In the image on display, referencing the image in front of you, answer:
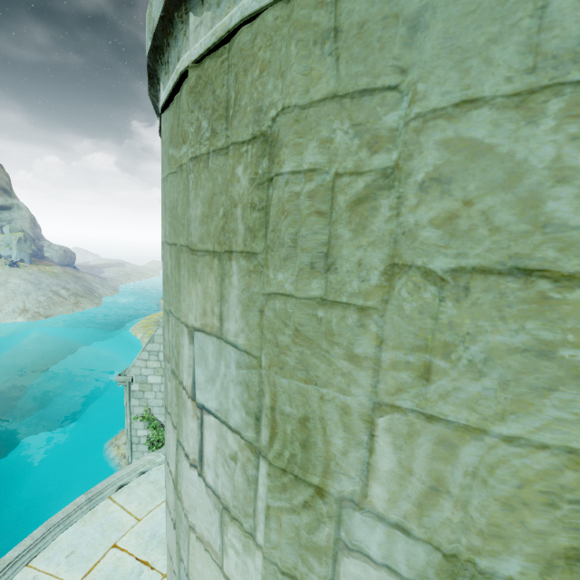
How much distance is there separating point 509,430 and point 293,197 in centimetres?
84

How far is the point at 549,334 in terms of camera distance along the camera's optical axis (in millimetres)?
643

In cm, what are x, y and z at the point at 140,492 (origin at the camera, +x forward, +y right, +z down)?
(768, -397, 537)

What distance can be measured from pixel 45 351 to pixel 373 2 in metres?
47.1

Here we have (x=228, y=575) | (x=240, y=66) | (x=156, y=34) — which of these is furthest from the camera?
(x=156, y=34)

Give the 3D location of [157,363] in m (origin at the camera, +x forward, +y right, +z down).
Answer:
(10.18, -4.66, 2.59)

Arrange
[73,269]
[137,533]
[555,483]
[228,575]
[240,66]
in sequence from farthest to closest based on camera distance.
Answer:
[73,269]
[137,533]
[228,575]
[240,66]
[555,483]

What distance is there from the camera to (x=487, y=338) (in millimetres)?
695

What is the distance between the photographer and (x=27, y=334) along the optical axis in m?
36.1

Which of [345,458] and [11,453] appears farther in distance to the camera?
[11,453]

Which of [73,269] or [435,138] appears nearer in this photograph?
[435,138]

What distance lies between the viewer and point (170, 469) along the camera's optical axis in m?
1.97

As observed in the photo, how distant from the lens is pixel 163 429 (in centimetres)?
1044

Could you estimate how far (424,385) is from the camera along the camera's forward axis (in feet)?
2.55

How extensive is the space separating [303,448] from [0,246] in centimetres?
6095

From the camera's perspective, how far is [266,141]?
0.99 metres

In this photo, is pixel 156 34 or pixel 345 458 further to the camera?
pixel 156 34

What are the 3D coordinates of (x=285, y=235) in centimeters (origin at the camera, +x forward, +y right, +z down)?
(94, -1, -18)

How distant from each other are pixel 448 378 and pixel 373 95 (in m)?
0.76

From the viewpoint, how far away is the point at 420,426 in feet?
2.61

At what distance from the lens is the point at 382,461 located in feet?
2.81

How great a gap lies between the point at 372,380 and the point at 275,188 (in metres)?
0.68

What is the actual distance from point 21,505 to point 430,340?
20857mm
